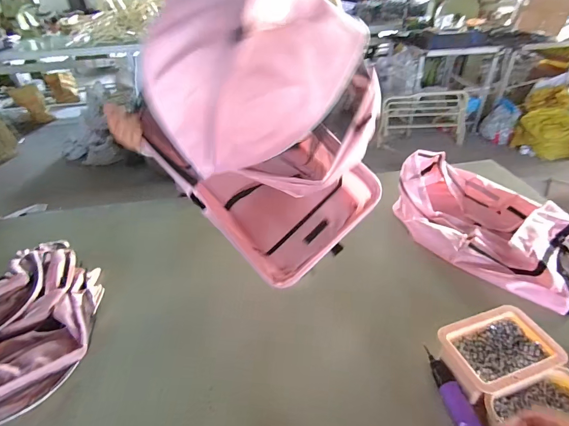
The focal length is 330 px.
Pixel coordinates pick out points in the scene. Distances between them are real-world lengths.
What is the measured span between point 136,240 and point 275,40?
1.04 meters

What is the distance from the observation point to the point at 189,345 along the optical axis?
0.92 m

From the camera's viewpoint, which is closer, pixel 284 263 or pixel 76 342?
pixel 76 342

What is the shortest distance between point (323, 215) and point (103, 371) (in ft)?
2.20

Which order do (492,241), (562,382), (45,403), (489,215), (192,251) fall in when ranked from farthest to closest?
(192,251), (489,215), (492,241), (45,403), (562,382)

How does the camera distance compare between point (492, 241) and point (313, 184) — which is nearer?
point (313, 184)

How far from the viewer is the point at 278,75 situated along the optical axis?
55.5 centimetres

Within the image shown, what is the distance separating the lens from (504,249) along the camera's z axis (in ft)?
3.16

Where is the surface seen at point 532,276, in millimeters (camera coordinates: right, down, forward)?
(647, 163, 869)

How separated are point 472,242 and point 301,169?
624 mm

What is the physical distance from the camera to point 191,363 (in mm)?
900

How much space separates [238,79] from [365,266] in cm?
88.1

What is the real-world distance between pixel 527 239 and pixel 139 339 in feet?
3.52

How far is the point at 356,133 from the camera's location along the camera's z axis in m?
0.71

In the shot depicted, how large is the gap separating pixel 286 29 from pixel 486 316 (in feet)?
2.41

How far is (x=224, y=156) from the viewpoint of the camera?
2.197ft

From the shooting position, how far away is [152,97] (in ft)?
2.02

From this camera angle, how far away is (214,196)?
922 mm

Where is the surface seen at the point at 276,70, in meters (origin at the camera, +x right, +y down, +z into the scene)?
(-0.014, -0.247, 0.552)

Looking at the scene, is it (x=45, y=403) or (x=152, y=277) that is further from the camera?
(x=152, y=277)

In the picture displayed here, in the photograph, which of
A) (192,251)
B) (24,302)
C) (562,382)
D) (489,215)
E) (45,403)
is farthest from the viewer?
(192,251)

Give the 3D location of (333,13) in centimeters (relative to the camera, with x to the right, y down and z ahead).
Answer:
(9.4, -38.8, 61.5)

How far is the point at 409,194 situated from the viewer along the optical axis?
3.521ft
